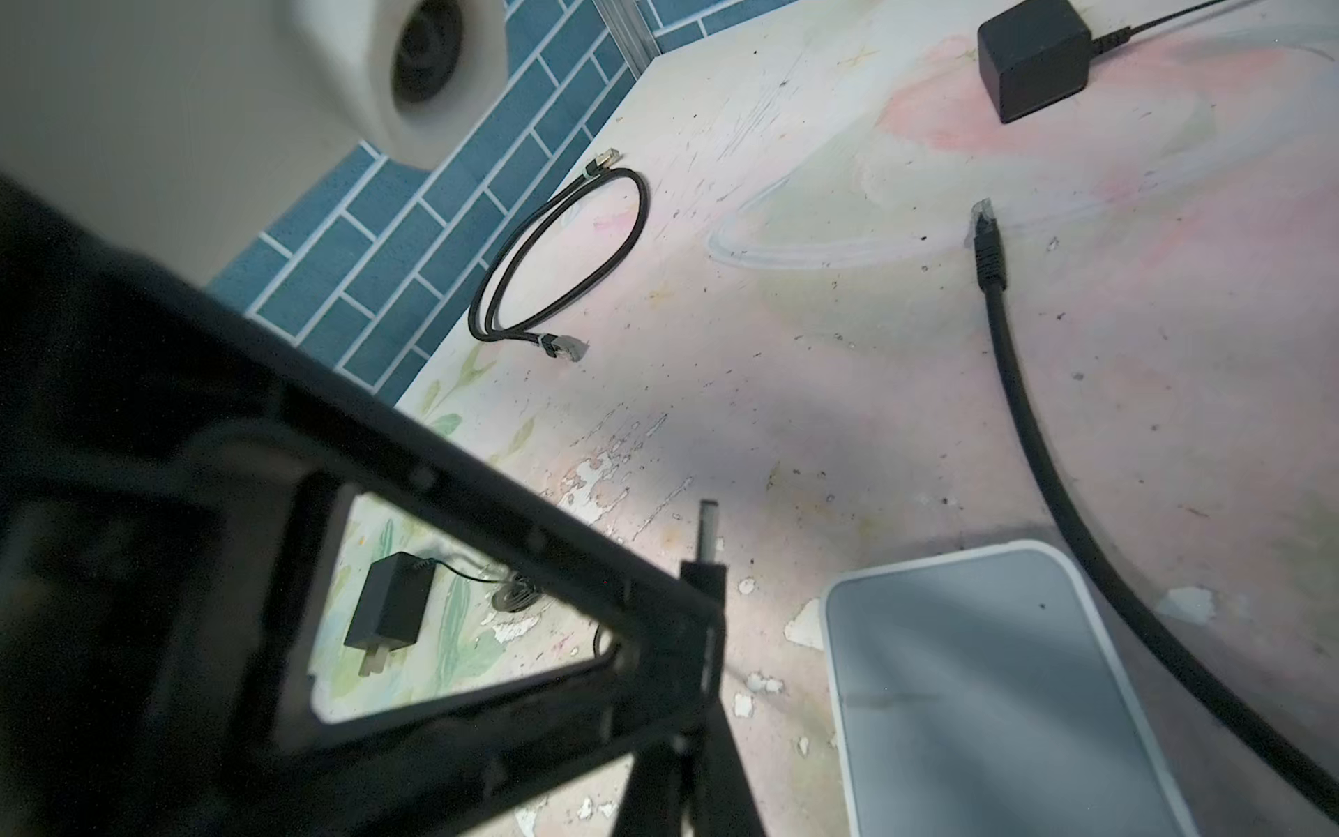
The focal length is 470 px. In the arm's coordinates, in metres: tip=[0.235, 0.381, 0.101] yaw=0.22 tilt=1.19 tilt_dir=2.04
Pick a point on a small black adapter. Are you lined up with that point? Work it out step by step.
Small black adapter: at (1034, 44)
Going straight down, the gripper lands at: (818, 752)
Error right in the image ≈ 0.163 m
Error up in the image ≈ 0.251 m
Image right, in the arm's axes = (cos(yaw), sin(yaw)) = (cos(0.22), sin(0.22)) = (0.976, 0.218)
Image up, in the arm's axes = (-sin(yaw), cos(yaw)) = (-0.218, 0.976)
Move = error right × image right + error up × image up = 0.163 × (0.976, 0.218) + 0.251 × (-0.218, 0.976) = (0.104, 0.281) m
Goal = tip + move = (0.235, 0.381) + (0.104, 0.281) = (0.339, 0.662) m
Length of the move = √(0.104² + 0.281²) = 0.300 m
Lined up (within 0.02 m)? 0.300 ≥ 0.02, so no
